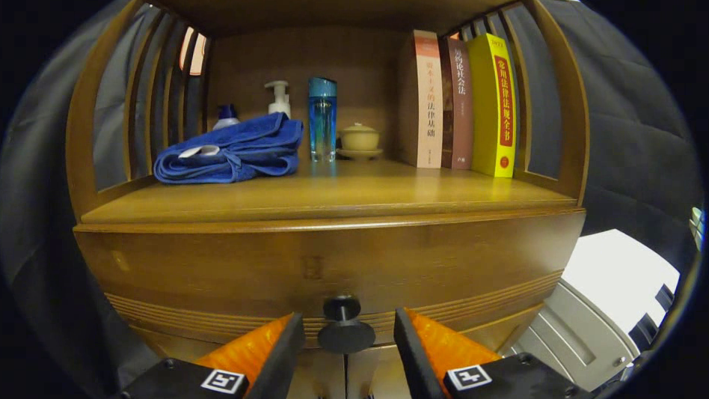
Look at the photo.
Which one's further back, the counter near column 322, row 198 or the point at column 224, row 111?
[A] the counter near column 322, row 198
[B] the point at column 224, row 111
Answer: B
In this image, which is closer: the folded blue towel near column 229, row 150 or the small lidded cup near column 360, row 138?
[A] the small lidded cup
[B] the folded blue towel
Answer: B
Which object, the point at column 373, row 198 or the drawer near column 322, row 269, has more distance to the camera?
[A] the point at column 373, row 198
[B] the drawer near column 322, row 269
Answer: A
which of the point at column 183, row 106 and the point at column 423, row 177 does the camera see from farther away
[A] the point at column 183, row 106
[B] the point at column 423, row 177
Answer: A
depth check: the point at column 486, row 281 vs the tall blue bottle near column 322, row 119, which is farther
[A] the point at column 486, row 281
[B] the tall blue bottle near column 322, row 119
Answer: B
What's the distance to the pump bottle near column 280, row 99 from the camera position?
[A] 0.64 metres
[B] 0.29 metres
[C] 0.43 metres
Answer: C
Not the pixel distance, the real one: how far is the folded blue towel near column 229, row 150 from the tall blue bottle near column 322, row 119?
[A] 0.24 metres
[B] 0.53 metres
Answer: A
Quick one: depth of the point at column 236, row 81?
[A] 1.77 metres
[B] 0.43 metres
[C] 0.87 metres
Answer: B
